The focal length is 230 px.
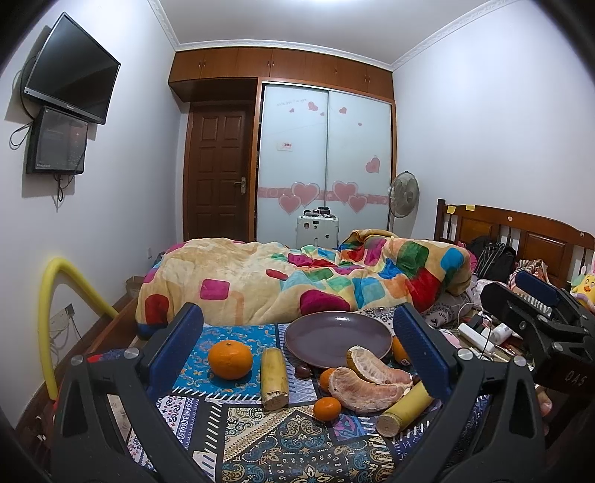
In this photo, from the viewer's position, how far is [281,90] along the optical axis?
6.514ft

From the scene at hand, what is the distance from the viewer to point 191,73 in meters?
1.729

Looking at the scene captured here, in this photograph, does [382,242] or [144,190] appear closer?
[382,242]

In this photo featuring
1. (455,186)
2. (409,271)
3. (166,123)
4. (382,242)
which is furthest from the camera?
(166,123)

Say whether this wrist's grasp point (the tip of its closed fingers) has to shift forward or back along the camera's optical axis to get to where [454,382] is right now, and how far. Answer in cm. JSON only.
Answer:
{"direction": "back", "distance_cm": 7.5}

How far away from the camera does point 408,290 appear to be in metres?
0.725

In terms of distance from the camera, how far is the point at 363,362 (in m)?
0.275

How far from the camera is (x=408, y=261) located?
0.852 meters

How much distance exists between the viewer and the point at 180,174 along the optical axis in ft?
8.207

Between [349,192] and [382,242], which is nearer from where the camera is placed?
[382,242]

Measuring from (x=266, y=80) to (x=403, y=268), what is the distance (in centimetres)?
214.1

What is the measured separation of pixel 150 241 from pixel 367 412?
2.261 m

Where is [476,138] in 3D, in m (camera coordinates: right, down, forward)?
(1.289, -0.734, 1.158)

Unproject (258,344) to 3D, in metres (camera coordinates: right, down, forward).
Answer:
(-0.072, 0.190, 0.379)

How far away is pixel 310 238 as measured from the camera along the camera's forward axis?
193.9 cm

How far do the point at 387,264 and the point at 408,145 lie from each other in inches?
67.24

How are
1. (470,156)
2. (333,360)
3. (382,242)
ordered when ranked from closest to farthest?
(333,360) → (382,242) → (470,156)

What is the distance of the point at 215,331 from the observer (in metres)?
0.403

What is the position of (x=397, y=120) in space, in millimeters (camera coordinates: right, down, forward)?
(1120, -1348, 2151)

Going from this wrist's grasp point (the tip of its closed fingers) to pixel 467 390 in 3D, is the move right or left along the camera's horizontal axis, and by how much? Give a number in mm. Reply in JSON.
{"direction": "right", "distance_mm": 52}

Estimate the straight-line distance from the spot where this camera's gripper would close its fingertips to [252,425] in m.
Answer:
0.203

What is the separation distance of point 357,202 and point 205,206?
1.794 meters

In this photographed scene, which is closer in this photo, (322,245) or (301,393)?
(301,393)

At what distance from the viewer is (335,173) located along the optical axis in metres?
2.231

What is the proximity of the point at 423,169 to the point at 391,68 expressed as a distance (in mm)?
1421

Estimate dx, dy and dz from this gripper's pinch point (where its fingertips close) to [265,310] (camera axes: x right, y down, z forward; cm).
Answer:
(-9.1, 16.2, 48.5)

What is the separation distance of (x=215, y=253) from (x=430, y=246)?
0.841m
